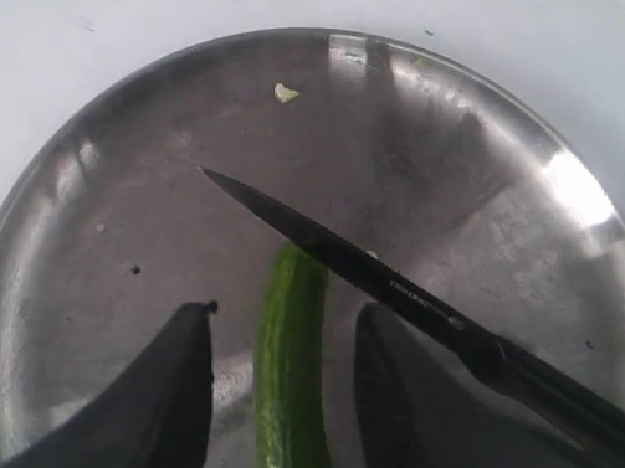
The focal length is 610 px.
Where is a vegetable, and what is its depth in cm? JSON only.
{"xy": [291, 400], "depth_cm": 20.5}
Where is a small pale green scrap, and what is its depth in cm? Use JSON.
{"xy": [285, 94], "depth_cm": 27.5}
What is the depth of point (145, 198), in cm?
24.8
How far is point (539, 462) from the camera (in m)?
0.068
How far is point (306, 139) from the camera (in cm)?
27.0
